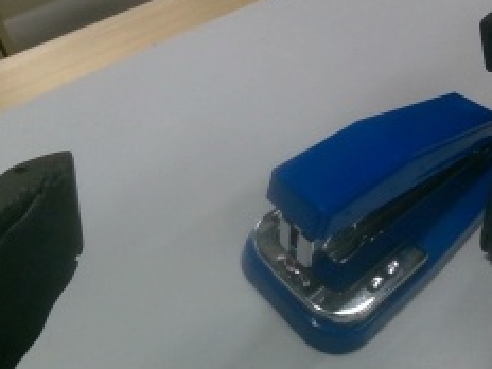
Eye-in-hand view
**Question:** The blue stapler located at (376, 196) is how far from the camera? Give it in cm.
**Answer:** It's 14.4 cm away.

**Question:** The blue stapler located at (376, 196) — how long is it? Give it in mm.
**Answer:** I'd guess 116 mm.

